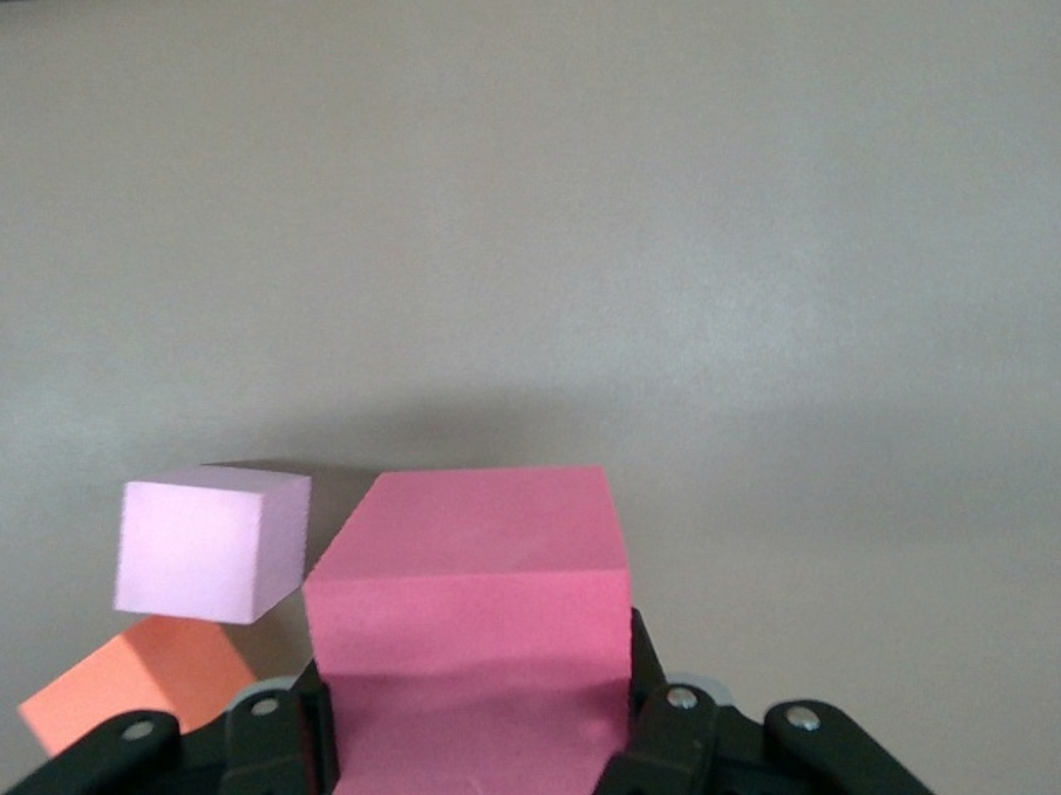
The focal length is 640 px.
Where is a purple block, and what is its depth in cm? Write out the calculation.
Pixel: (211, 550)
Edge pixels: (122, 535), (304, 551)
Size in the image = √((304 − 122)² + (551 − 535)²) = 183 px
Real size ≈ 8.2 cm
Depth = focal length × real size / size in the image = 640 × 8.2 / 183 = 28.7 cm
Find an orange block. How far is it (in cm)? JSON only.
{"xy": [178, 666], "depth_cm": 30.4}
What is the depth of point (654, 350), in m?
0.331
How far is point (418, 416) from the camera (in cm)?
33.8
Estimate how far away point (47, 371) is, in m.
0.346
